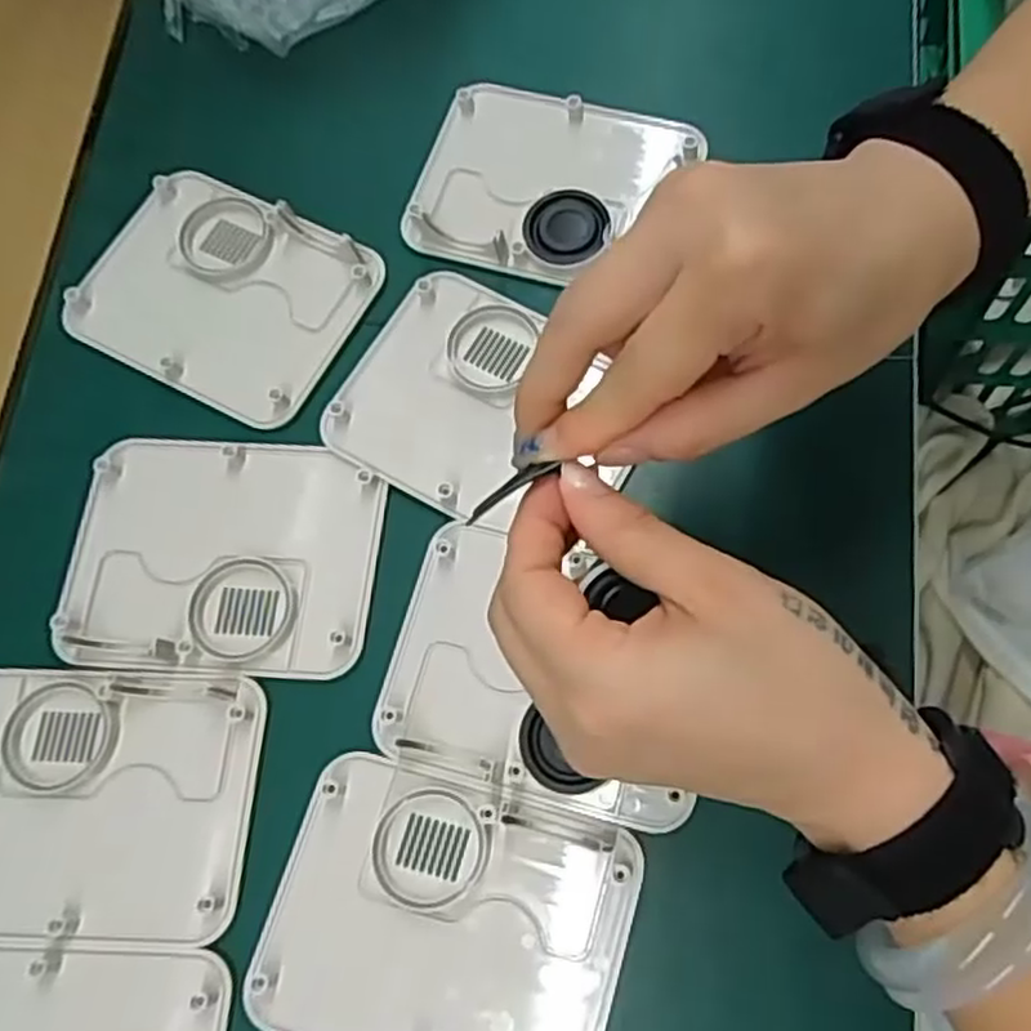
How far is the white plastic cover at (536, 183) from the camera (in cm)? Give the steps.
Endpoints: (452, 98), (706, 158)
True span ≈ 12.1 cm
Span in pixels = √((706 − 452)² + (158 − 98)²) = 261 px
Focal length ≈ 880 px
Distance from the camera = focal length × true span ÷ span in pixels = 880 × 12.1 ÷ 261 = 40.8 cm
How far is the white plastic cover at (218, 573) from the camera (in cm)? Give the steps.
Endpoints: (69, 562), (377, 562)
True span ≈ 12.6 cm
Span in pixels = 377 − 69 = 308 px
Distance from the camera = focal length × true span ÷ span in pixels = 880 × 12.6 ÷ 308 = 36.0 cm
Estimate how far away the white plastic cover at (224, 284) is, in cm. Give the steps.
Endpoints: (114, 237), (341, 349)
True span ≈ 11.5 cm
Span in pixels = √((341 − 114)² + (349 − 237)²) = 253 px
Distance from the camera = focal length × true span ÷ span in pixels = 880 × 11.5 ÷ 253 = 40.0 cm
